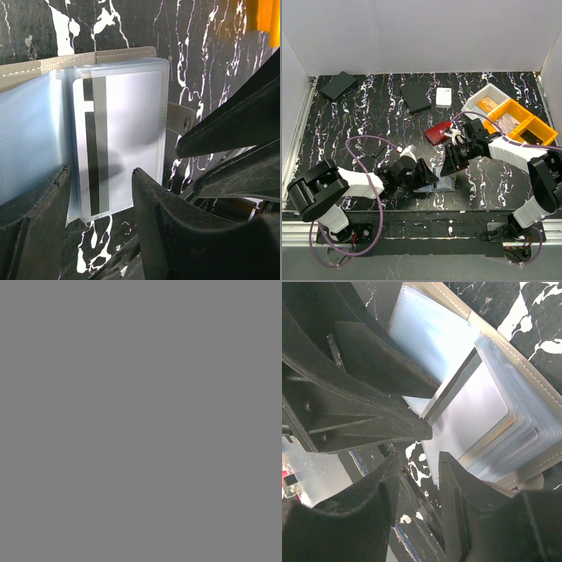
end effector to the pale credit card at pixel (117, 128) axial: 18 mm
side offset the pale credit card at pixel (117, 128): right 11 mm
